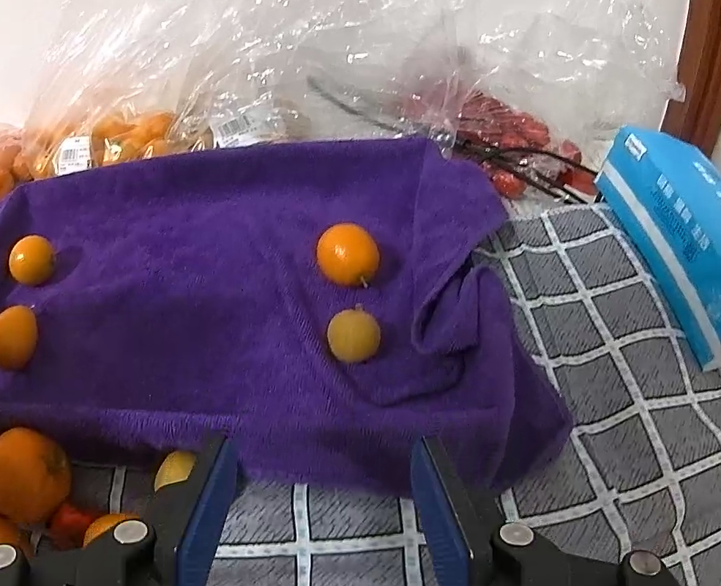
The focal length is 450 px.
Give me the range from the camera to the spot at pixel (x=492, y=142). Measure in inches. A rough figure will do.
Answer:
roughly 12 in
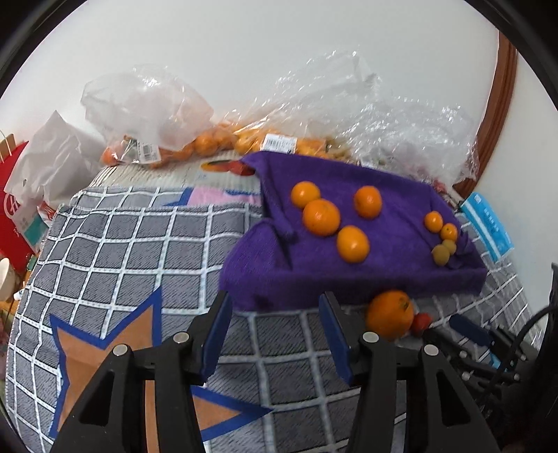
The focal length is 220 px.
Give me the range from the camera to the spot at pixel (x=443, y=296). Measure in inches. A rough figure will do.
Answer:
roughly 8 in
